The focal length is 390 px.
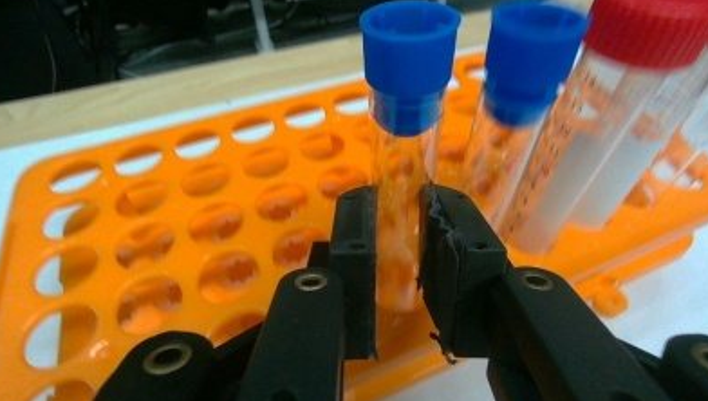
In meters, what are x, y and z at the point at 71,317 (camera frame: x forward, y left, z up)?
(0.115, 0.083, -0.034)

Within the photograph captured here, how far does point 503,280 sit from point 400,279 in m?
0.026

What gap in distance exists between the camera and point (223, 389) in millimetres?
65

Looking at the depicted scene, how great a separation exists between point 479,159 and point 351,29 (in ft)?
5.897

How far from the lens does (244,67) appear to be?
0.333 meters

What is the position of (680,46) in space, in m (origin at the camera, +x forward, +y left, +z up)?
(0.067, -0.057, 0.027)

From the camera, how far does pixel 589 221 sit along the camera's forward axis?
0.121 m

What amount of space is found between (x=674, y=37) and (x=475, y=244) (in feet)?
0.161

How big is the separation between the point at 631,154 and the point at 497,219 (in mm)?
40

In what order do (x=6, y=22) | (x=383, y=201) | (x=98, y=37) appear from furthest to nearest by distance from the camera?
1. (x=98, y=37)
2. (x=6, y=22)
3. (x=383, y=201)

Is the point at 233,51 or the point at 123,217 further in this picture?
the point at 233,51

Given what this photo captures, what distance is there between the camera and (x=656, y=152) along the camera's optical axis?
0.101m

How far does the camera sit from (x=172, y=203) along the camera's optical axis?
0.450ft

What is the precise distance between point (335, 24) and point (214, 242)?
181.6cm

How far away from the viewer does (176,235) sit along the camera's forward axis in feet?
0.420

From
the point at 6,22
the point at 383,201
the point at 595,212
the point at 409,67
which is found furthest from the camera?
the point at 6,22

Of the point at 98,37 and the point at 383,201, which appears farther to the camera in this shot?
the point at 98,37

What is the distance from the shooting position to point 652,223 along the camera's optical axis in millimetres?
125

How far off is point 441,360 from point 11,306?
12.8 centimetres

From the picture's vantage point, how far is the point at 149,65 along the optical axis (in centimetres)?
156.7

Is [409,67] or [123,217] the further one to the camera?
[123,217]

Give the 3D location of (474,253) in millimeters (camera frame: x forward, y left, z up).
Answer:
(71, -22, -10)

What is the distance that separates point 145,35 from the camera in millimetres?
1744
